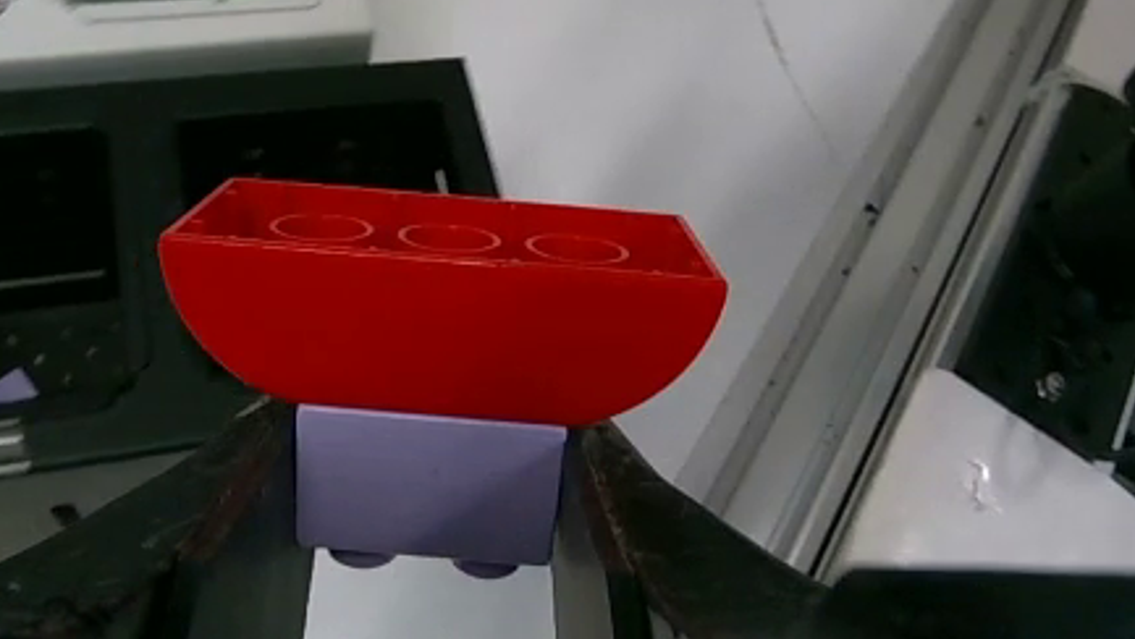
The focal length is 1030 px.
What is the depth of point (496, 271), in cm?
11.3
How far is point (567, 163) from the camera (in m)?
0.453
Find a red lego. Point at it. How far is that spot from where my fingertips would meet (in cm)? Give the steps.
Where the fingertips would meet: at (432, 413), depth ≈ 14.9 cm
Red lego: at (365, 299), depth ≈ 11.5 cm
Ahead = object depth − fingertip depth = 11.5 − 14.9 = -3.4 cm
Right of the fingertips ≈ -0.6 cm
Down from the fingertips ≈ -1.6 cm
Distance = √(ahead² + right² + down²) = √((-3.4)² + (-0.6)² + (-1.6)²) = 3.8 cm
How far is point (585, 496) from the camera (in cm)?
10.4
